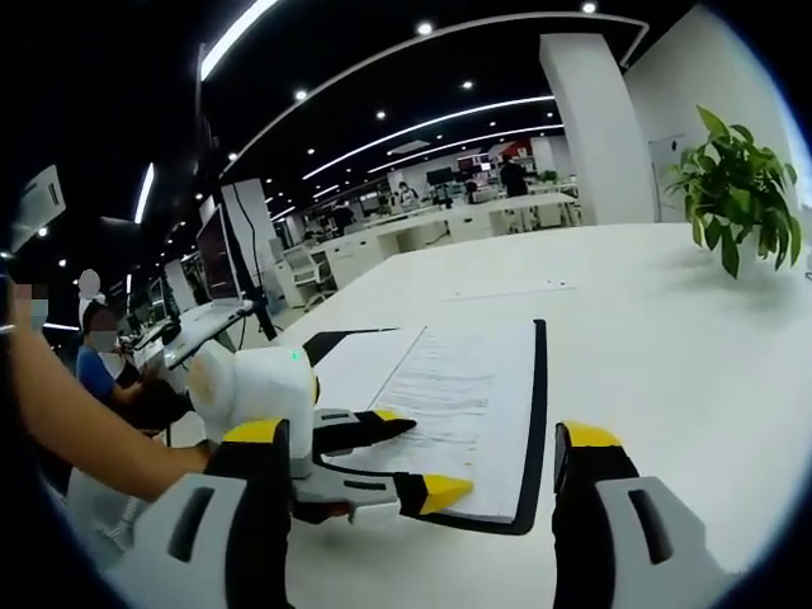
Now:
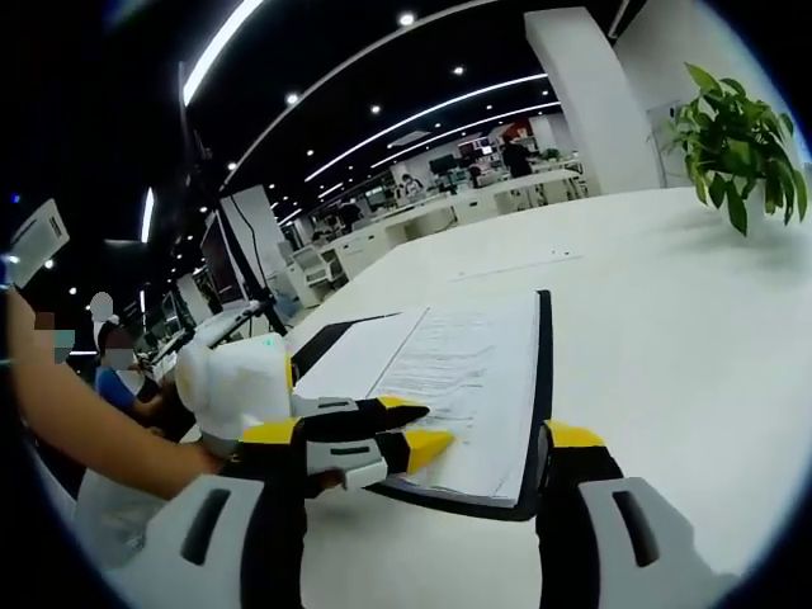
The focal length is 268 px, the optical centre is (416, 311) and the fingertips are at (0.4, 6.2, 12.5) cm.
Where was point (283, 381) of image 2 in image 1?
[309, 396]
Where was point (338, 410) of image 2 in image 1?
[340, 422]
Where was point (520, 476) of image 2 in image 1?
[517, 496]
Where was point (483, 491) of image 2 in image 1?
[482, 509]
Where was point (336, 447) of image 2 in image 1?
[351, 479]
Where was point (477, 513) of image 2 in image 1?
[477, 527]
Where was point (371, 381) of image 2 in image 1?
[370, 396]
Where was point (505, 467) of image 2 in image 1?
[503, 488]
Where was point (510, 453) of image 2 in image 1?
[509, 475]
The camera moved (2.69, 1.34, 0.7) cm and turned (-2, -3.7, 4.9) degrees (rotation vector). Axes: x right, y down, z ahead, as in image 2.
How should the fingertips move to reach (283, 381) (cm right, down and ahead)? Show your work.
Match in image 1: (309, 396)
Lens distortion: too large to triangulate
Estimated depth ~ 13.4 cm
Right of the camera ~ -7.5 cm
Down from the camera ~ 4.0 cm
Offset = (right, down, depth) - fingertips = (-7.5, 4.0, 13.4) - (0.4, 6.2, 12.5) = (-7.9, -2.2, 0.9) cm
Between the fingers? no
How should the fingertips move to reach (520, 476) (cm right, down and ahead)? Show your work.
Match in image 1: (517, 496)
Lens distortion: too large to triangulate
Estimated depth ~ 14.7 cm
Right of the camera ~ 7.1 cm
Down from the camera ~ 11.2 cm
Offset = (right, down, depth) - fingertips = (7.1, 11.2, 14.7) - (0.4, 6.2, 12.5) = (6.7, 5.0, 2.2) cm
Between the fingers? no
